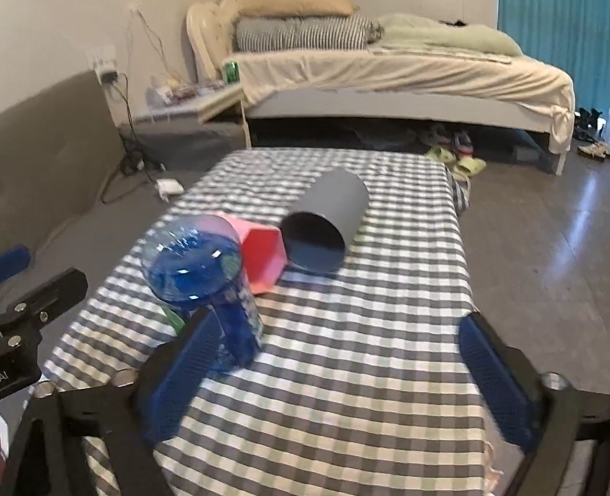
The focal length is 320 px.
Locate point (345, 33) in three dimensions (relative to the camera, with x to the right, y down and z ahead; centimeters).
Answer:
(19.6, -116.2, 146.3)

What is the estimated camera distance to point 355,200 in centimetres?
32.5

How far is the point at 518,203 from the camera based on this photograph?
48.55 inches

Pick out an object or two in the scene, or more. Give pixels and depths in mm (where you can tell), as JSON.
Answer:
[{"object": "pink cup", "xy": [265, 254], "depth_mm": 307}, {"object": "checked table", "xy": [366, 395], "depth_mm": 215}, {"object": "clear blue plastic cup", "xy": [215, 289]}, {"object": "grey cup", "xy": [326, 219]}]

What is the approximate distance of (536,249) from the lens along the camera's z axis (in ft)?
3.27

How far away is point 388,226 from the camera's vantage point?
0.37m

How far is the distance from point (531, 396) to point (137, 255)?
0.41 m

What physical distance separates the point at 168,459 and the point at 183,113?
4.296 ft

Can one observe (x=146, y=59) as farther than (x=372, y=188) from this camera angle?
Yes

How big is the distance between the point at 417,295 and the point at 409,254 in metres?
0.06

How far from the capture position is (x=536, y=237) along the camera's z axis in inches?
41.15

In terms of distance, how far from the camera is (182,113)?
3.948ft

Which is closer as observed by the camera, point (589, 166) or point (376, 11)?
point (589, 166)

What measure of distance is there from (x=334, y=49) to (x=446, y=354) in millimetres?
1715

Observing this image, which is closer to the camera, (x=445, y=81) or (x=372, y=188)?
(x=372, y=188)

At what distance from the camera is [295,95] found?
1569 millimetres

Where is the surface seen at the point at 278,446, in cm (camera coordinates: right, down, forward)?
(-2.2, 13.6, 19.1)

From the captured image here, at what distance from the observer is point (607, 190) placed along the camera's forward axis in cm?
124.1
